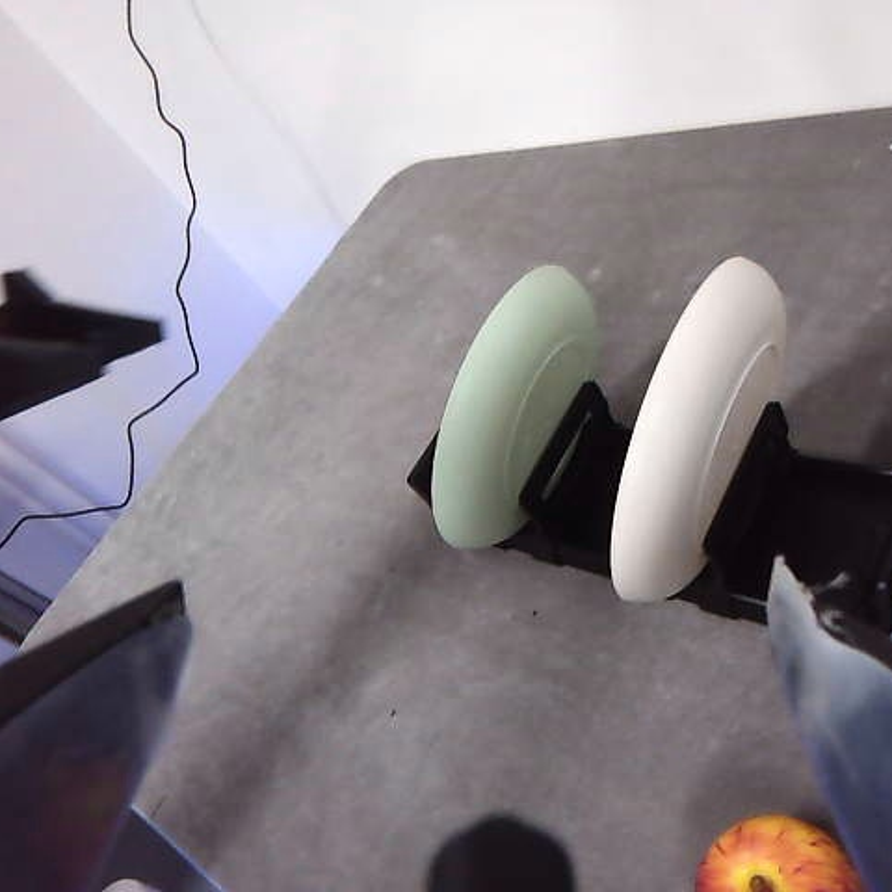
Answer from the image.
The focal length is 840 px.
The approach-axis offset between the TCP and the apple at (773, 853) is 159 mm.
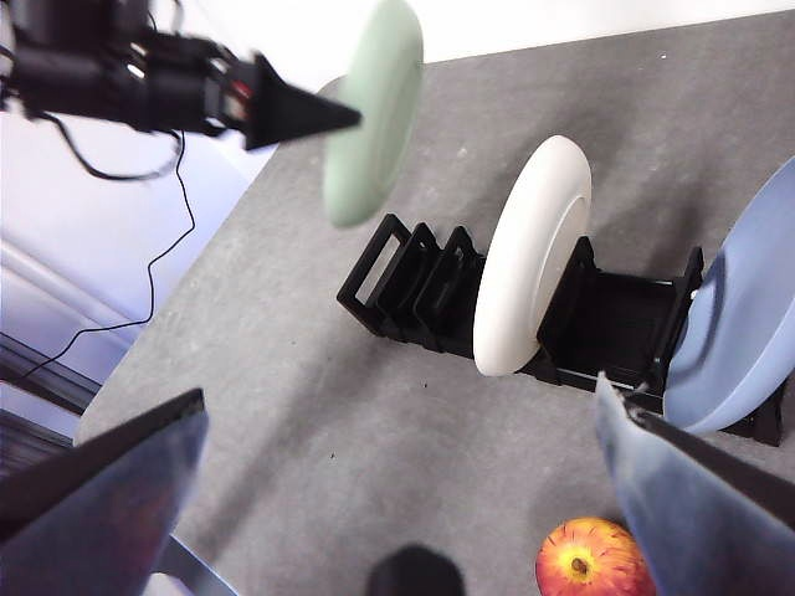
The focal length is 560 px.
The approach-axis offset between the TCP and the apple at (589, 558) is 154 mm.
